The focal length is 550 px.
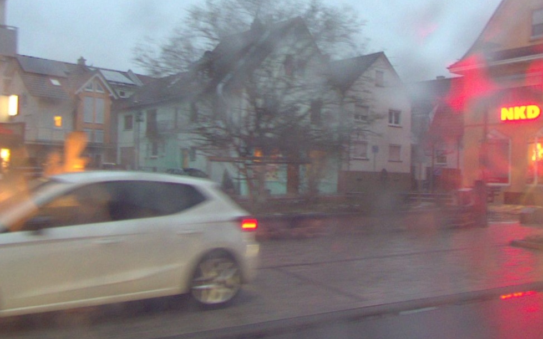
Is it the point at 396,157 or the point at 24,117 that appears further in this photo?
the point at 24,117

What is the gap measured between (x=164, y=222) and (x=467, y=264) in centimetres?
524

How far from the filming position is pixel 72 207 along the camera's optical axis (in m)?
5.44

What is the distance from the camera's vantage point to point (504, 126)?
2919 cm

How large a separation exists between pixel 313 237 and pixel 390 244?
1701 millimetres

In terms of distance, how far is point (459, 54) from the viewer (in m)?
30.9

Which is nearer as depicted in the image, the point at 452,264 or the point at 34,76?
the point at 452,264

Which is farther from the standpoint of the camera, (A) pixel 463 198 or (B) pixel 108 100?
(B) pixel 108 100

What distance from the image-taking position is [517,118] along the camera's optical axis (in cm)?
2866

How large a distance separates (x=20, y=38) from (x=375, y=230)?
18.3m

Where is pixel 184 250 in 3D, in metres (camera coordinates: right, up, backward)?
(-0.92, -0.82, -5.71)

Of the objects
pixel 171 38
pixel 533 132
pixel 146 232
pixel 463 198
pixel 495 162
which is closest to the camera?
pixel 146 232

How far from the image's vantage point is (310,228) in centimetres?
1162

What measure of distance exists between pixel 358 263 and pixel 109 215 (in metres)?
4.47

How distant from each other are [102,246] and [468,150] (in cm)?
2851

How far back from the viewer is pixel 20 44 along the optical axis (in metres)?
23.4

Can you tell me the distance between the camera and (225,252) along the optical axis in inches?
236

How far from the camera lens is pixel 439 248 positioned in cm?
997

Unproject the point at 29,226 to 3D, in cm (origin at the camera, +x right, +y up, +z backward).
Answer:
(-224, -51, -497)

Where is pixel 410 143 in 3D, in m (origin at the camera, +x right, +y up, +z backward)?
(12.83, 2.31, -51.01)

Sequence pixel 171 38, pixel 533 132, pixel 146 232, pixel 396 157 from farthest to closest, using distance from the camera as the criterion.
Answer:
1. pixel 396 157
2. pixel 533 132
3. pixel 171 38
4. pixel 146 232

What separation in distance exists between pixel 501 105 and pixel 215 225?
26.6 metres

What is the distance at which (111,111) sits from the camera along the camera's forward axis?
47.5 meters
